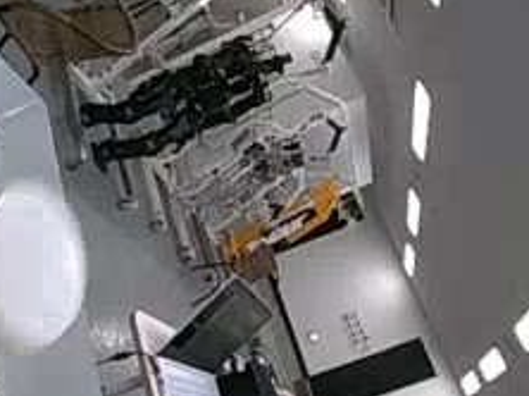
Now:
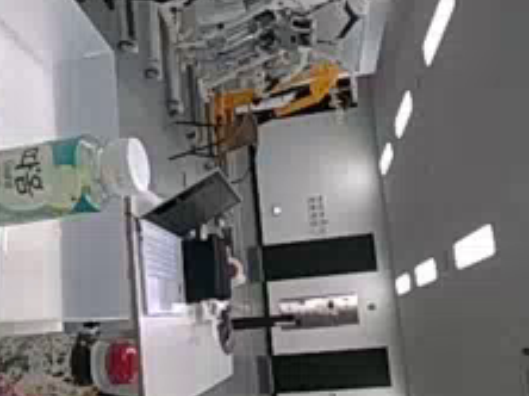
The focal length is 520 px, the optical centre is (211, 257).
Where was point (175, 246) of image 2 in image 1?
[208, 386]
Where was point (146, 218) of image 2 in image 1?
[163, 355]
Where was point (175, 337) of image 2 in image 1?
out of view
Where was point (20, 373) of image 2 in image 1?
out of view
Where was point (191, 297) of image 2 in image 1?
out of view
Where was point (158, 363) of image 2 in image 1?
out of view
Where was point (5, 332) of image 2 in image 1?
out of view
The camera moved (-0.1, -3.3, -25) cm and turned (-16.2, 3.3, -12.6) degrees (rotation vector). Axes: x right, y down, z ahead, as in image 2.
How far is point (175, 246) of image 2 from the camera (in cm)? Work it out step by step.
Match in image 1: (208, 386)
Lens distortion: small
Corrected for the turn = (208, 386) rotated by (16.2, -3.3, 12.6) degrees = (167, 231)
Parallax in y = 231 - 246 = -15 px
Pixels from centre = 231 - 257 = -26 px
Depth = (focal length * move down - pixels from centre * move ahead) / parallax = (520 * (-3.3) - (-26) * (-25)) / (-15) = (-1716 - 650) / (-15) = -2366 / (-15) = 157.7 cm
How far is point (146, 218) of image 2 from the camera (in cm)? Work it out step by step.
Match in image 1: (163, 355)
Lens distortion: small
Corrected for the turn = (163, 355) rotated by (16.2, -3.3, 12.6) degrees = (129, 192)
Parallax in y = 192 - 218 = -26 px
Pixels from centre = 192 - 257 = -65 px
Depth = (focal length * move down - pixels from centre * move ahead) / parallax = (520 * (-3.3) - (-65) * (-25)) / (-26) = (-1716 - 1625) / (-26) = -3341 / (-26) = 128.5 cm
